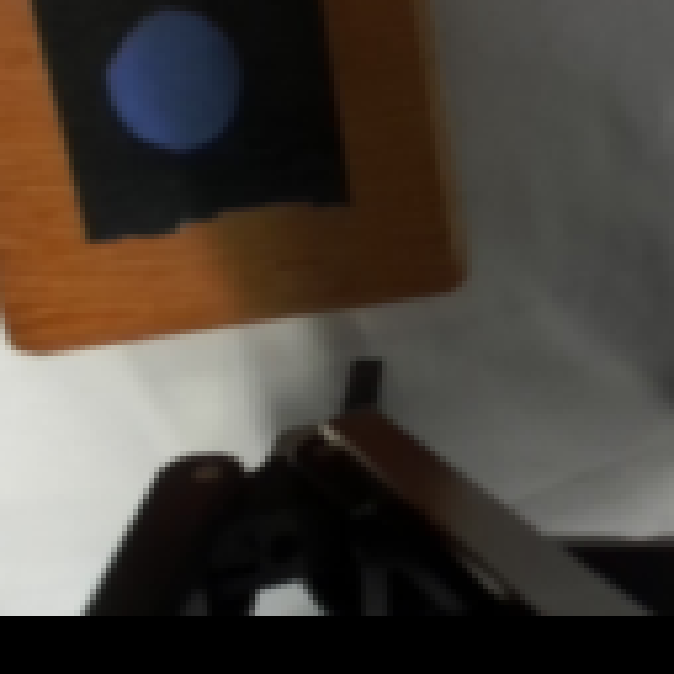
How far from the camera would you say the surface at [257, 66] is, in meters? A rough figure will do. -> It's roughly 0.11 m from the lens.
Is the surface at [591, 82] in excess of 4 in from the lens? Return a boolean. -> true
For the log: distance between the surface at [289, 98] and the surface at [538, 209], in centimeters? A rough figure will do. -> I get 6 cm.
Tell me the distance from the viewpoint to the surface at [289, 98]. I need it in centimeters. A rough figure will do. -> It's about 11 cm away.
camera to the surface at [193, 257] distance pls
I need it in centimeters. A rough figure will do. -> Roughly 12 cm from the viewpoint.
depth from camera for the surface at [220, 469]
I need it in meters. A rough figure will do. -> Roughly 0.11 m.
